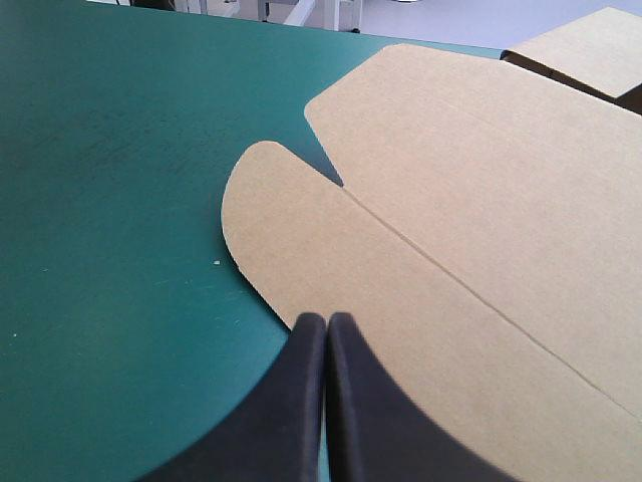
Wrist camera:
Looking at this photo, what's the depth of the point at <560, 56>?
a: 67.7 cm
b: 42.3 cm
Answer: b
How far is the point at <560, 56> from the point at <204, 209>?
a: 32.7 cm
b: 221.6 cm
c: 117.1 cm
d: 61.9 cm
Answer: a
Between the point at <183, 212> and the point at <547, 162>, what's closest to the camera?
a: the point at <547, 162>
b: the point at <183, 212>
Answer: a
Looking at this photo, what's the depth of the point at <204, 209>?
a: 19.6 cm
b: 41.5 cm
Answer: b
